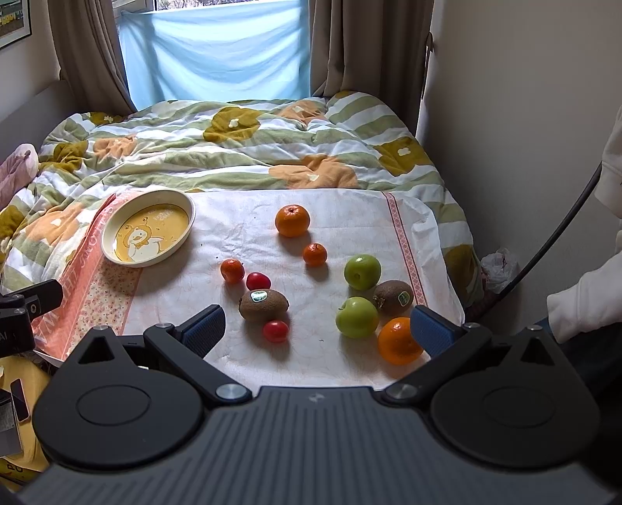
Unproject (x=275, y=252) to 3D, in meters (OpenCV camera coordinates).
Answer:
(-0.064, 0.022, 0.478)

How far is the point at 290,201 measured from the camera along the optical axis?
0.568 meters

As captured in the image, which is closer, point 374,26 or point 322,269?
point 322,269

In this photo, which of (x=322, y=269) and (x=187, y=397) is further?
(x=322, y=269)

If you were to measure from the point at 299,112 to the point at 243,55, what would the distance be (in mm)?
594

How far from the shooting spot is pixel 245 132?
105.6cm

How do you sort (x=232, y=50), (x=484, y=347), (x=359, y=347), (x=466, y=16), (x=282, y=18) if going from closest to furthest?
(x=484, y=347), (x=359, y=347), (x=466, y=16), (x=282, y=18), (x=232, y=50)

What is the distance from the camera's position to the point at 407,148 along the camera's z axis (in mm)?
1029

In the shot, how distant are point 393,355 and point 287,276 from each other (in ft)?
0.662

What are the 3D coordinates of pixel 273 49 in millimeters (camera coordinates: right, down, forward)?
(-231, -1068, 1376)

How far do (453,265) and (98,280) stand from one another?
0.813 metres

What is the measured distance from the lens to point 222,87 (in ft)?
4.905

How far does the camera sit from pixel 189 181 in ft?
3.025

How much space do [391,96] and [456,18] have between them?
60.4 cm

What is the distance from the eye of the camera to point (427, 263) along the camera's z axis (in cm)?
45.2

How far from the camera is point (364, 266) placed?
0.405 metres

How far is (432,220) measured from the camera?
1.619 ft

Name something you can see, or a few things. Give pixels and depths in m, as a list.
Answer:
- large orange [292,220]: 0.480 m
- red cherry tomato [257,281]: 0.411 m
- striped quilt [233,155]: 0.994 m
- stickered kiwi [263,305]: 0.368 m
- cream plate [113,229]: 0.475 m
